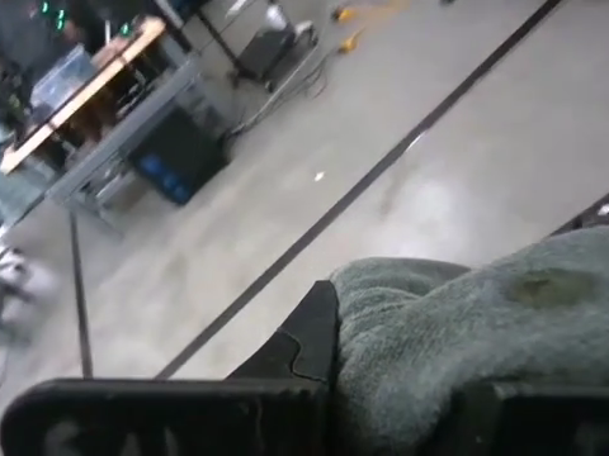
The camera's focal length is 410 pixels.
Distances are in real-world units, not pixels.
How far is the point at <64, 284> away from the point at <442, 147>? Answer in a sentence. The point at <64, 284> and the point at <442, 147> sit about 2.63 m from each other.
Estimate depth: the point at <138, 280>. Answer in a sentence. In camera coordinates, the point at <138, 280> has a depth of 2.38 m.
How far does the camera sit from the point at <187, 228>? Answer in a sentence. The point at <187, 228> lies at roughly 2.47 m from the camera.
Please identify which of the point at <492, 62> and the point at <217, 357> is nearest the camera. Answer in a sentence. When the point at <492, 62> and the point at <217, 357> are compared by distance to the camera, the closer is the point at <217, 357>.
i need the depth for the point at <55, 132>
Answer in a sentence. The z-distance from the camera to the point at <55, 132> is 2.38 m.
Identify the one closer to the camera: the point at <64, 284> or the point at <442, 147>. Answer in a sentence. Of the point at <64, 284> and the point at <442, 147>, the camera is closer to the point at <442, 147>.
